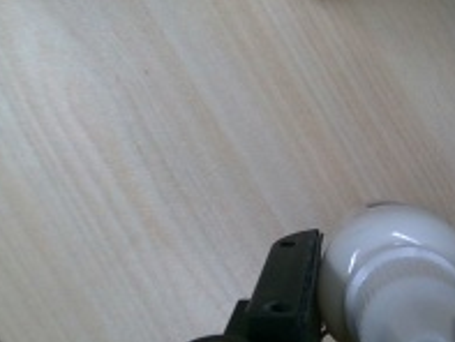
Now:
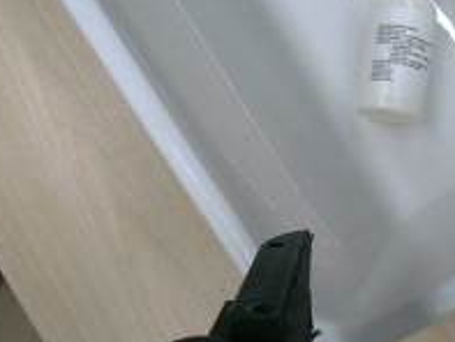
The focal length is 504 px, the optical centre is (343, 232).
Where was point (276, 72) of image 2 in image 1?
out of view
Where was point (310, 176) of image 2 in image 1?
out of view
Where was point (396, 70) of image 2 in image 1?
out of view
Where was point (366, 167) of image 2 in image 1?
out of view
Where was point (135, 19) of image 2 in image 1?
out of view
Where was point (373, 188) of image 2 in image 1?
out of view
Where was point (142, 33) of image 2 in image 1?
out of view
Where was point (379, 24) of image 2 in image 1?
out of view
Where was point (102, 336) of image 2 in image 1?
out of view
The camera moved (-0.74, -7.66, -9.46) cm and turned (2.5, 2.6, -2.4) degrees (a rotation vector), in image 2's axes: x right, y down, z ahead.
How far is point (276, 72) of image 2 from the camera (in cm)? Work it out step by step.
In image 1: out of view, so can't triangulate
Estimated depth ≈ 24.8 cm
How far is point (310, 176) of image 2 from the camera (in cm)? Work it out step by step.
In image 1: out of view, so can't triangulate
Estimated depth ≈ 25.4 cm
